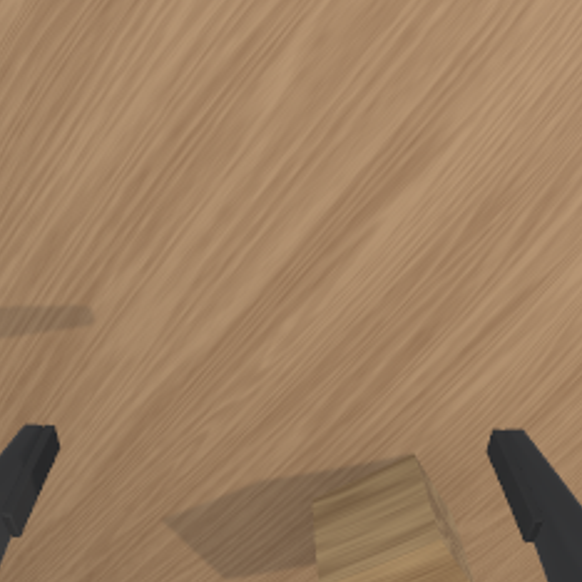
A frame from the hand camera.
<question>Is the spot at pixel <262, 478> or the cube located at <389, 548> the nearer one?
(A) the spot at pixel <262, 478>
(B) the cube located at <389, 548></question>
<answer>(B)</answer>
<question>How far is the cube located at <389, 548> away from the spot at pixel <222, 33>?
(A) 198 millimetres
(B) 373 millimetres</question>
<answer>(A)</answer>
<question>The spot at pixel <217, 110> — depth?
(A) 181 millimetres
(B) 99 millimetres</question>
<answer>(A)</answer>
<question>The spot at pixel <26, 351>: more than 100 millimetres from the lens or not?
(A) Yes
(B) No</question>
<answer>(A)</answer>
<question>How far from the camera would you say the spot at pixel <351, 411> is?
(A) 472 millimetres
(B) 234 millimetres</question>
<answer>(B)</answer>
